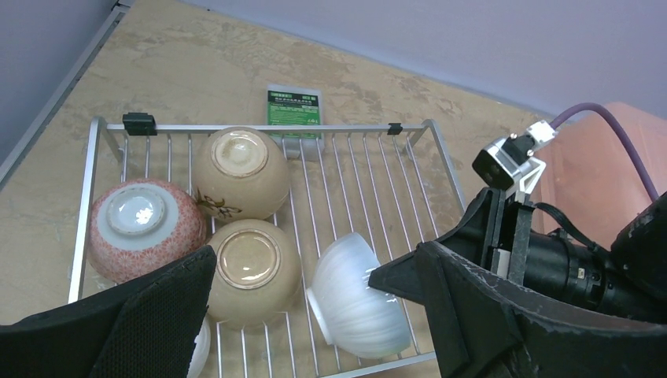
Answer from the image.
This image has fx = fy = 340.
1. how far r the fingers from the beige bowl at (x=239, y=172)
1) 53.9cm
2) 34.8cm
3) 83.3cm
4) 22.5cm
4
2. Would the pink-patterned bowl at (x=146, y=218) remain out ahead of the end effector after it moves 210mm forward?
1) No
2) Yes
1
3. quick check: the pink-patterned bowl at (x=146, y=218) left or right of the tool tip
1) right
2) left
2
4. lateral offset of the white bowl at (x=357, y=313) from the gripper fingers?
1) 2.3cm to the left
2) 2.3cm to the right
2
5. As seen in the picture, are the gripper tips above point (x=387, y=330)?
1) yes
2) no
1
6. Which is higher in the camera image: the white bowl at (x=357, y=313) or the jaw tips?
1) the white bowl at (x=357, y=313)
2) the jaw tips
2
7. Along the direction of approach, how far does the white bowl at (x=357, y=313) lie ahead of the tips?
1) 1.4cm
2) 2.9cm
2
